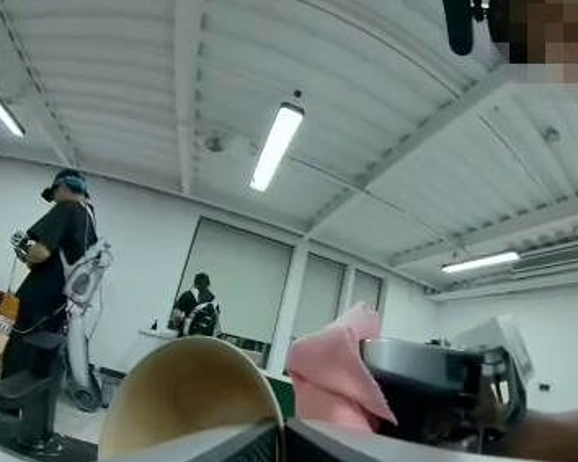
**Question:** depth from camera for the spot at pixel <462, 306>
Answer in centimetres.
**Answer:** Depth: 413.1 cm.

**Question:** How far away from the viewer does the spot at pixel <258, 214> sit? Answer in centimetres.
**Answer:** Somewhere near 385.2 cm.

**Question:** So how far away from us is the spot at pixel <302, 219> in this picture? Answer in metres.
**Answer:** The spot at pixel <302, 219> sits about 4.017 m away.

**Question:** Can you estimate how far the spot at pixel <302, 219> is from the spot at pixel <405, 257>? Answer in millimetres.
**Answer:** I'd say 1903 mm.

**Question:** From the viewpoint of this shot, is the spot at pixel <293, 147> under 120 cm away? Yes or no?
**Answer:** No.

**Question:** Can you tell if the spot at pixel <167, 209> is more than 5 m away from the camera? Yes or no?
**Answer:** No.

